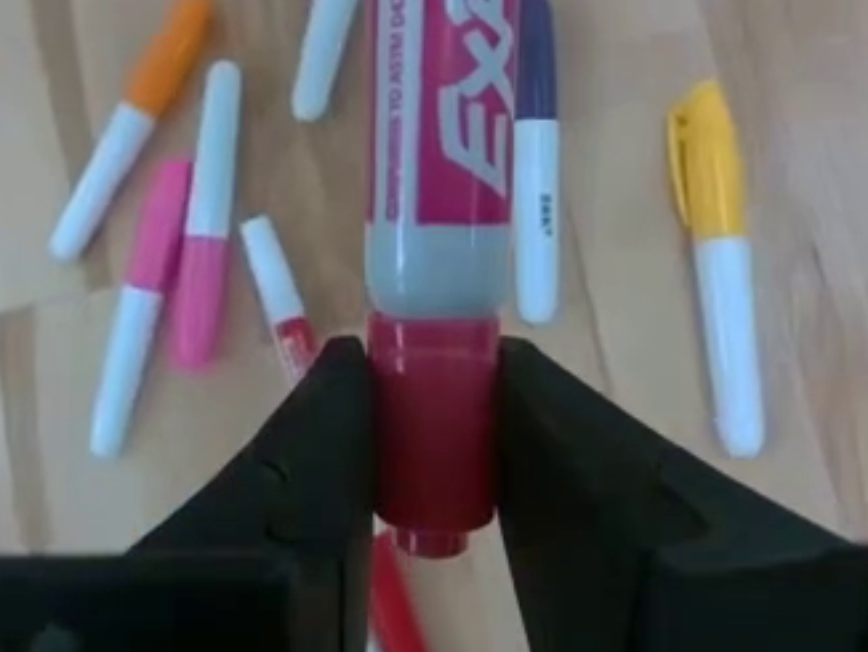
After rotating the frame by 180°, which direction from the yellow cap at (706, 174), right or left, would you look to find the dark purple cap at (536, 78)?
right
If the arm picks up objects in order from the right of the image to the left, which does it grab first, the yellow cap at (706, 174) or the dark purple cap at (536, 78)?
the yellow cap
